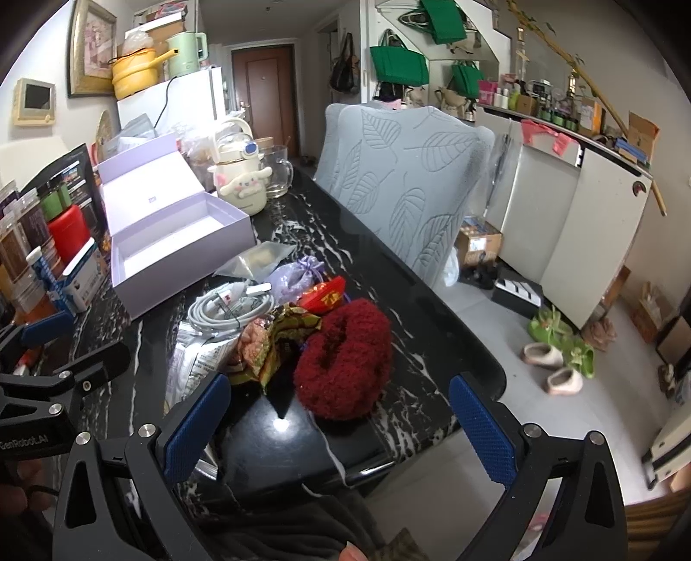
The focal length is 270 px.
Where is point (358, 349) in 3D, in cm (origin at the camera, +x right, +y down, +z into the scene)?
(1.3, 4.0, 18.9)

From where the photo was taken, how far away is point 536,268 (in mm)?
1240

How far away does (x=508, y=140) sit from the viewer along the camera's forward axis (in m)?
1.098

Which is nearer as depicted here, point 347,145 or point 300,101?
point 347,145

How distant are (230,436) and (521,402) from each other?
1139mm

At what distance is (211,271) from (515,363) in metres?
1.251

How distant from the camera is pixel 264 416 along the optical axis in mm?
200

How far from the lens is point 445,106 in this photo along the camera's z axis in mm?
1813

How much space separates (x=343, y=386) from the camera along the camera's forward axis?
0.562ft

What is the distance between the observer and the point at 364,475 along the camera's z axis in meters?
0.169

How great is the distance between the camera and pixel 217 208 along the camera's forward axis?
445 millimetres

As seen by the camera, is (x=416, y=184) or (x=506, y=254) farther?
(x=506, y=254)

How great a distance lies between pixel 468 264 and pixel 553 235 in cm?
56.5

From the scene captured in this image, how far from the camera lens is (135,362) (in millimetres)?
232

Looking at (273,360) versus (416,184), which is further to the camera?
(416,184)

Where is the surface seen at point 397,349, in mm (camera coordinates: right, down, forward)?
(56, 53, 249)

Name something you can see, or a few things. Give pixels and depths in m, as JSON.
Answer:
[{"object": "fuzzy red scrunchie", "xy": [345, 358], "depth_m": 0.186}]

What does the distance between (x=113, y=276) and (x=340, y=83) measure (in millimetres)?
2349
